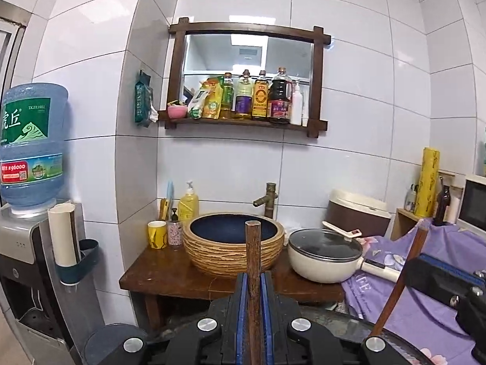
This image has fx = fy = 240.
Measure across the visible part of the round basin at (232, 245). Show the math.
Physical span: about 34.9 cm
Edges: (183, 245), (283, 245)
Span in the image = 283 - 183 = 100 px
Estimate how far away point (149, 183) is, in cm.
99.4
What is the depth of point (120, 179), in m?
0.731
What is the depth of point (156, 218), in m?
1.102
